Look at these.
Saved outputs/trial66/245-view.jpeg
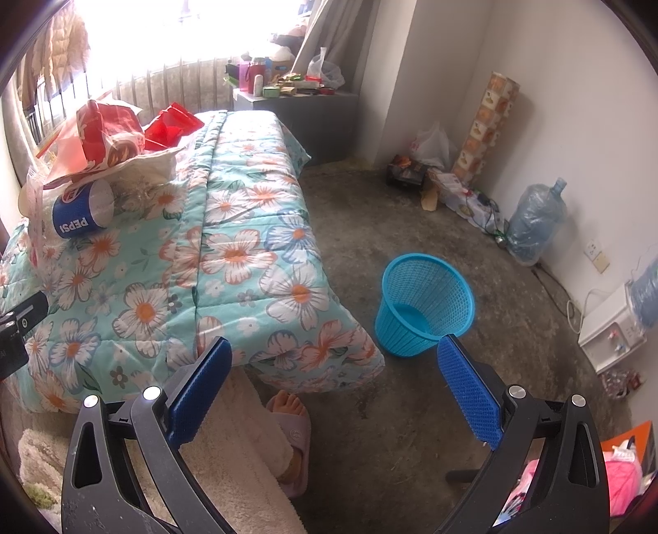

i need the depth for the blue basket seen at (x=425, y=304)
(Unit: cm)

74.6

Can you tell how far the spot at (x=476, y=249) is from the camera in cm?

105.0

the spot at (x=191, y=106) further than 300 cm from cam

no

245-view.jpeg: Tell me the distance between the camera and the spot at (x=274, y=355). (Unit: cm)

20.1

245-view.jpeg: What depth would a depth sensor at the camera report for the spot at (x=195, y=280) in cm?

19.9

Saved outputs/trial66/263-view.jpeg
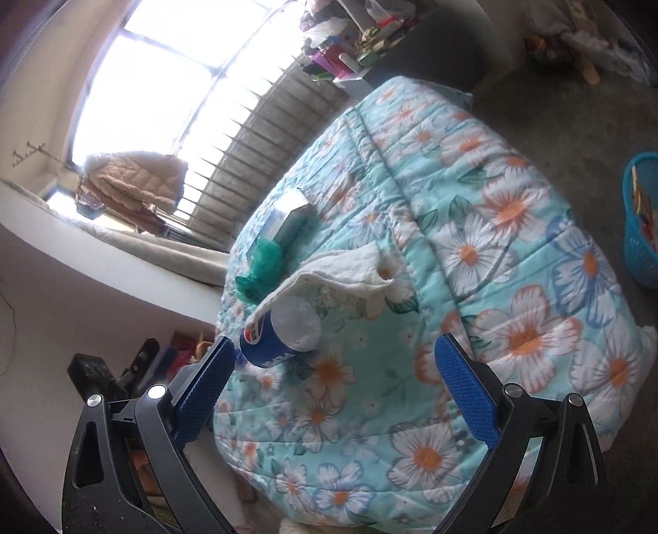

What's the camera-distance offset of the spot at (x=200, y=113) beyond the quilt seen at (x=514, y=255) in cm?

147.6

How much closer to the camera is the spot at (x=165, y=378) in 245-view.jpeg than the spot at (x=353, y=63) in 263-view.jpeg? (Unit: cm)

58.5

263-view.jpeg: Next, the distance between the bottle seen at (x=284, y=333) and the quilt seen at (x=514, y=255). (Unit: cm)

20.0

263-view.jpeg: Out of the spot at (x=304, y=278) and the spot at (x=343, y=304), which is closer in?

spot at (x=304, y=278)

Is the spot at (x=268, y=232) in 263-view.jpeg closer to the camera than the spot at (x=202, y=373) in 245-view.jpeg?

no

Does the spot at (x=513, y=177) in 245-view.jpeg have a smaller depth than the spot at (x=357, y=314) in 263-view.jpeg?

no

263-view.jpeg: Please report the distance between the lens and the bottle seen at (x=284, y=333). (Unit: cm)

22.2

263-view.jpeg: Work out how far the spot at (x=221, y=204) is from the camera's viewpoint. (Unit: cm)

228.6

